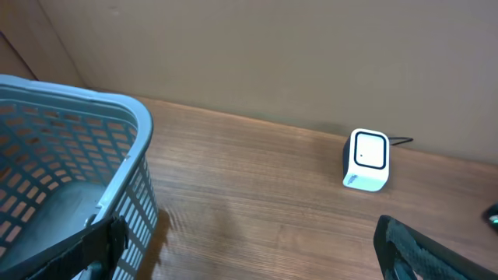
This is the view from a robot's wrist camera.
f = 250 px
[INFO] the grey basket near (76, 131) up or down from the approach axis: down
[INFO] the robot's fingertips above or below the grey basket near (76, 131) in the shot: below
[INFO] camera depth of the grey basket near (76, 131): 405 millimetres
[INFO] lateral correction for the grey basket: left
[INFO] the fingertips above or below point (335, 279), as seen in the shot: above
